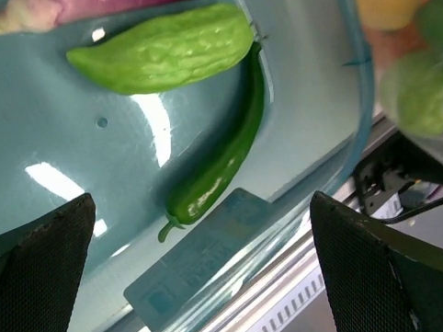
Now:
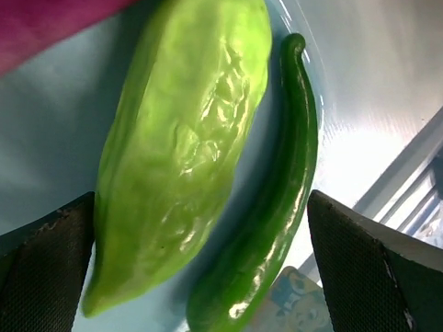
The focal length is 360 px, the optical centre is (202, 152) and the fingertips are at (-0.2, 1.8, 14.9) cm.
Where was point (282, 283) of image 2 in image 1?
[232, 196]
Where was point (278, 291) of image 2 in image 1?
[228, 200]
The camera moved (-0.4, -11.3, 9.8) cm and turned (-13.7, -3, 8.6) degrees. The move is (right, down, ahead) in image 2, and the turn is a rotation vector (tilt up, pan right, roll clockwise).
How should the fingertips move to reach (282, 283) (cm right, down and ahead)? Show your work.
In image 1: (232, 196)
Lens distortion: small
Without the rotation = (232, 196) rotated by (13.7, 3, -8.6) degrees = (251, 103)
Parallax in y = 103 - 283 = -180 px
Pixels from centre = 103 - 152 = -49 px
Depth = (focal length * move down - pixels from centre * move ahead) / parallax = (360 * (-11.3) - (-49) * 9.8) / (-180) = (-4068 - (-480.2)) / (-180) = -3587.8 / (-180) = 19.9 cm
Right of the camera = (x - centre x) * depth / focal length = (282 - 202) * 19.9 / 360 = 4.4 cm
Down from the camera = (y - centre y) * depth / focal length = (283 - 152) * 19.9 / 360 = 7.2 cm
Offset = (right, down, depth) - fingertips = (4.4, 7.2, 19.9) - (-0.2, 1.8, 14.9) = (4.6, 5.4, 5.0) cm
Would closing now pinch that exact spot? no
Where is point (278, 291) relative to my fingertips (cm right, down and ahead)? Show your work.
In image 1: (228, 200)
Lens distortion: small
Without the rotation = (228, 200) rotated by (13.7, 3, -8.6) degrees = (247, 108)
Parallax in y = 108 - 291 = -183 px
Pixels from centre = 108 - 152 = -44 px
Depth = (focal length * move down - pixels from centre * move ahead) / parallax = (360 * (-11.3) - (-44) * 9.8) / (-183) = (-4068 - (-431.2)) / (-183) = -3636.8 / (-183) = 19.9 cm
Right of the camera = (x - centre x) * depth / focal length = (278 - 202) * 19.9 / 360 = 4.2 cm
Down from the camera = (y - centre y) * depth / focal length = (291 - 152) * 19.9 / 360 = 7.7 cm
Offset = (right, down, depth) - fingertips = (4.2, 7.7, 19.9) - (-0.2, 1.8, 14.9) = (4.4, 5.9, 5.0) cm
Would closing now pinch that exact spot? no
